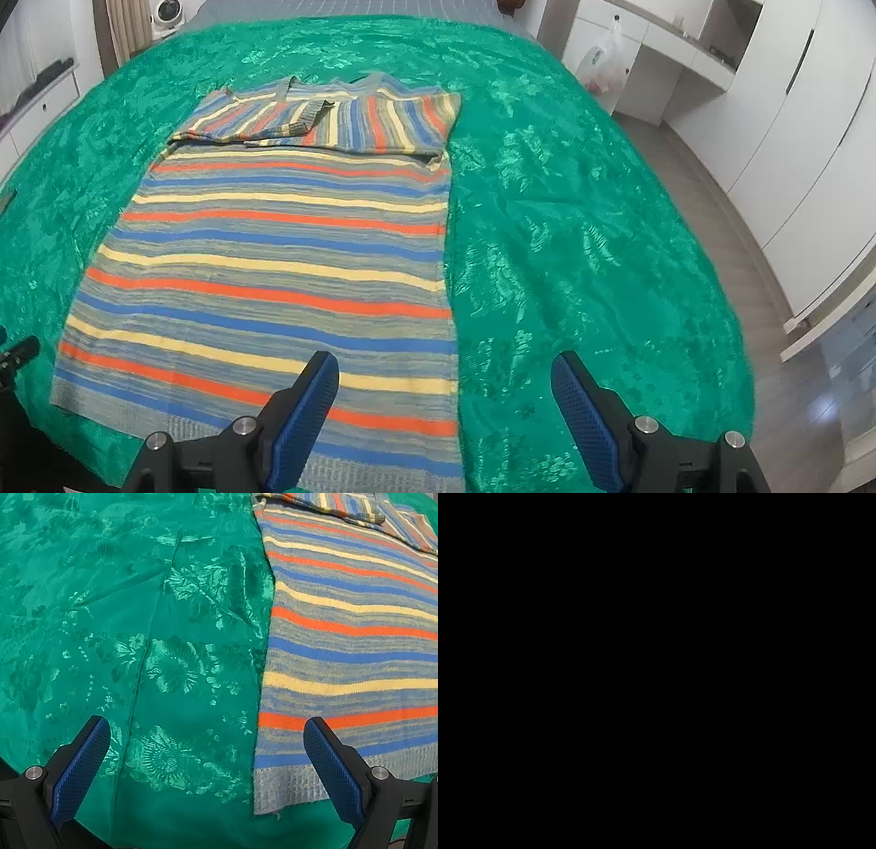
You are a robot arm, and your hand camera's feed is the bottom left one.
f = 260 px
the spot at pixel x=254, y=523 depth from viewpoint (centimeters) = 26.0
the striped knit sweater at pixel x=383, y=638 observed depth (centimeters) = 18.9
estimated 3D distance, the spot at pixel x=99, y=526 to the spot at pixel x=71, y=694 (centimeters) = 21.9
